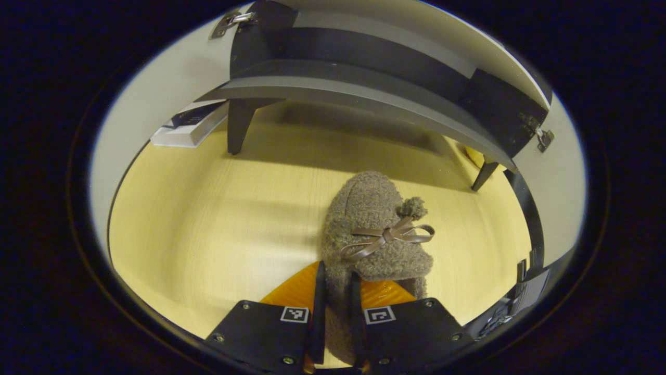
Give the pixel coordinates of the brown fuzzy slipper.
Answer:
(372, 228)

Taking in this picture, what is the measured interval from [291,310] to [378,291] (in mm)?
51

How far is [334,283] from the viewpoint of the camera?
0.094m

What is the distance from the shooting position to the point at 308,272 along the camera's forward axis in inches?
4.21

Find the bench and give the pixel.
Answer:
(340,80)

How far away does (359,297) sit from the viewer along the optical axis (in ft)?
0.229

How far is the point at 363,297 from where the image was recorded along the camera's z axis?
0.071m

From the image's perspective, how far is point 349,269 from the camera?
9.7 centimetres

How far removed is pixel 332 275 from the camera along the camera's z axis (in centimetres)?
10.0

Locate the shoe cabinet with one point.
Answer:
(364, 98)

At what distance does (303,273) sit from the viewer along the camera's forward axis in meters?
0.105

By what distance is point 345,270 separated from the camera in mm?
97

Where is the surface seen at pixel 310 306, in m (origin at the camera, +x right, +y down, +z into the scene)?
(-0.011, 0.069, 0.065)

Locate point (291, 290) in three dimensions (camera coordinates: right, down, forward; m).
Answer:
(-0.025, 0.069, 0.081)
